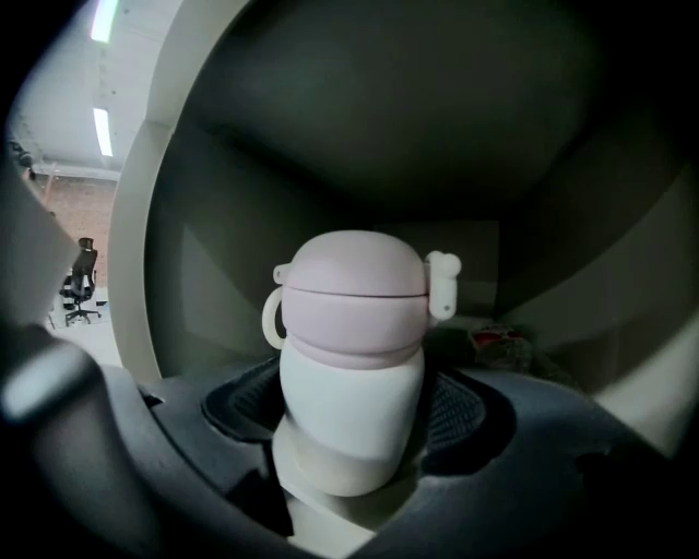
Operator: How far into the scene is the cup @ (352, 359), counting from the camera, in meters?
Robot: 0.054 m
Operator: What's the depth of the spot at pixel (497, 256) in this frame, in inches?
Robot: 10.4 in
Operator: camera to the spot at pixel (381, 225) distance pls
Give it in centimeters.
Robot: 37.5 cm
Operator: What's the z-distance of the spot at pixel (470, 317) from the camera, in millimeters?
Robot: 293 mm
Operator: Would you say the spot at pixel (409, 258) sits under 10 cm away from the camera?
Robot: yes
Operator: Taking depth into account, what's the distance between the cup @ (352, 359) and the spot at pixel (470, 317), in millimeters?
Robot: 348 mm
